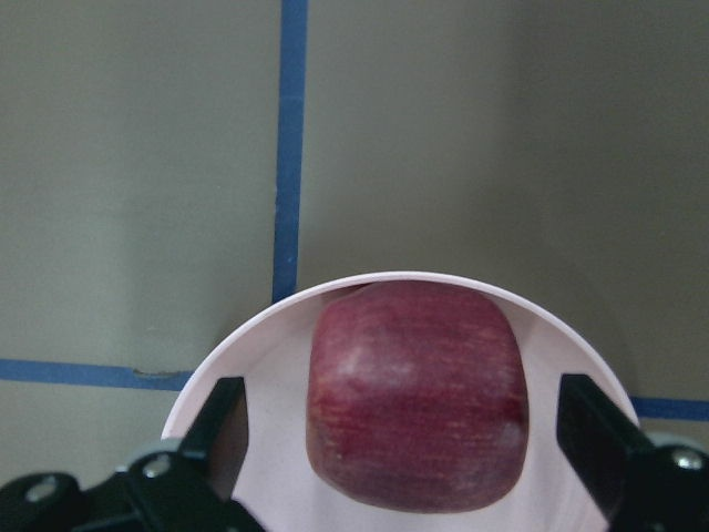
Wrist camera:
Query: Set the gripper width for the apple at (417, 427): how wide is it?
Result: 6.3 centimetres.
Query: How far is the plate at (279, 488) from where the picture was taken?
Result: 22.7 centimetres.
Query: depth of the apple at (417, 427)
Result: 14.2 centimetres.
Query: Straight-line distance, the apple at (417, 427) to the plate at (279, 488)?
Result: 11.3 centimetres.
